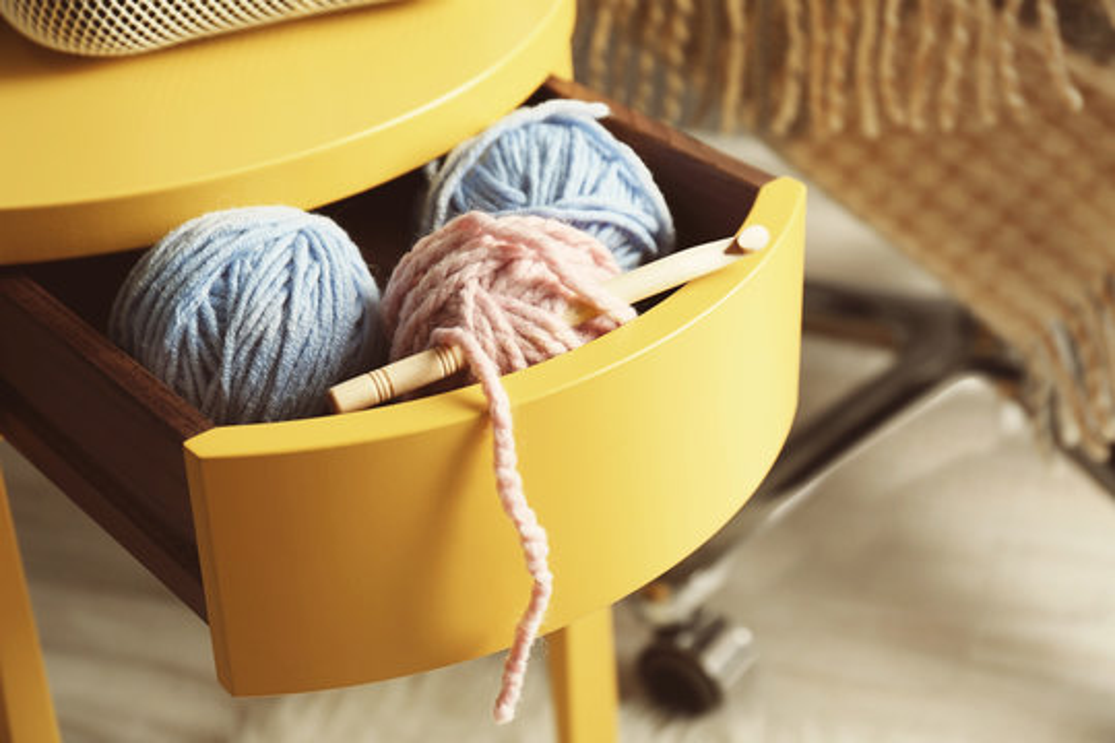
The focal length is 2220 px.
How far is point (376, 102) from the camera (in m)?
0.823
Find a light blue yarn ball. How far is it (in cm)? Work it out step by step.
Pixel: (250, 312)
Edges: (110, 316), (376, 310)
Size in the image = √((376 - 110)² + (316 - 310)²) = 266 px
True size ≈ 8.9 cm
Distance from the camera = focal length × true size / size in the image = 2220 × 8.9 / 266 = 74.3 cm
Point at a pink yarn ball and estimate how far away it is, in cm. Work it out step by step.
Pixel: (500, 337)
Edges: (496, 217), (513, 717)
Size in the image = √((513 - 496)² + (717 - 217)²) = 500 px
True size ≈ 16.3 cm
Distance from the camera = focal length × true size / size in the image = 2220 × 16.3 / 500 = 72.4 cm
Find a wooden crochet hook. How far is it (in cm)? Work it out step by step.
Pixel: (622, 287)
Edges: (329, 403), (767, 234)
Size in the image = √((767 - 329)² + (403 - 234)²) = 469 px
True size ≈ 14.7 cm
Distance from the camera = focal length × true size / size in the image = 2220 × 14.7 / 469 = 69.6 cm
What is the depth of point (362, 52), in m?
0.861
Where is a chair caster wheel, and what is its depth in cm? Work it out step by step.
Pixel: (696, 663)
Edges: (647, 688), (752, 636)
Size in the image = √((752 - 647)² + (688 - 636)²) = 117 px
True size ≈ 6.1 cm
Distance from the camera = focal length × true size / size in the image = 2220 × 6.1 / 117 = 115.7 cm
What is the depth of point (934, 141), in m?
1.130
